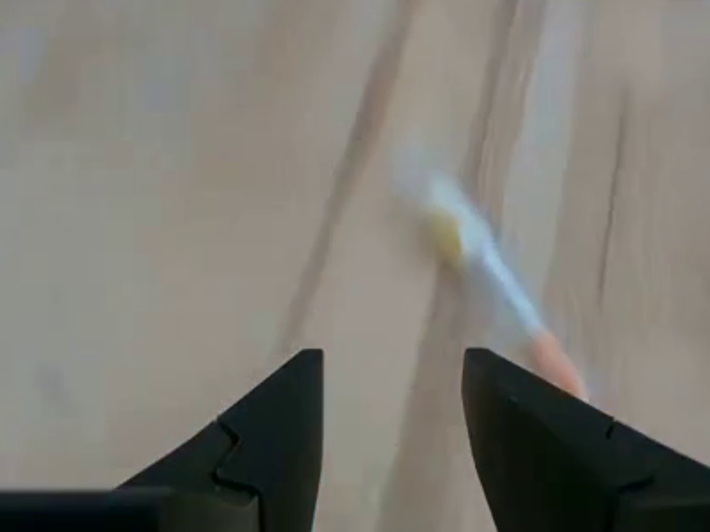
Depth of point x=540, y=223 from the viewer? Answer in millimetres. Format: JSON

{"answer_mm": 247}

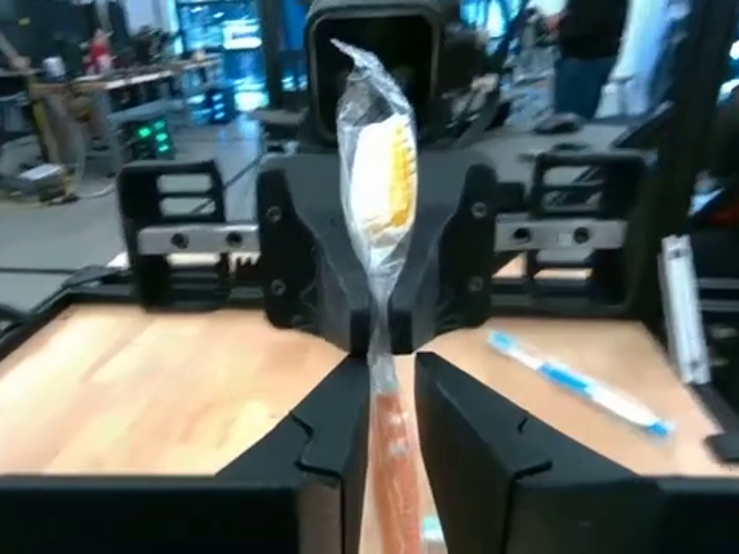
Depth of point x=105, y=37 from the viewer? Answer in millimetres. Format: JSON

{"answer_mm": 4313}

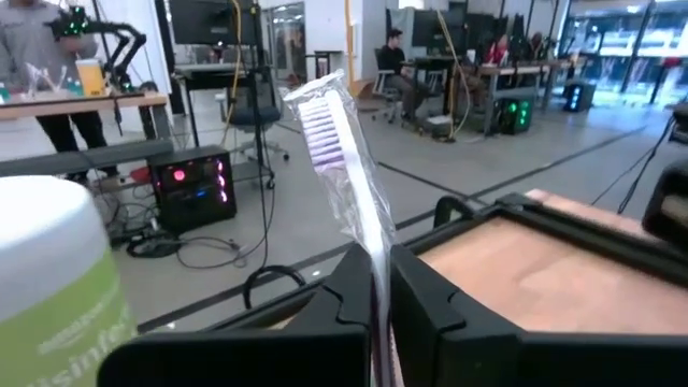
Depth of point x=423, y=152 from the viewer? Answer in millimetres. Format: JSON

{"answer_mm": 3884}

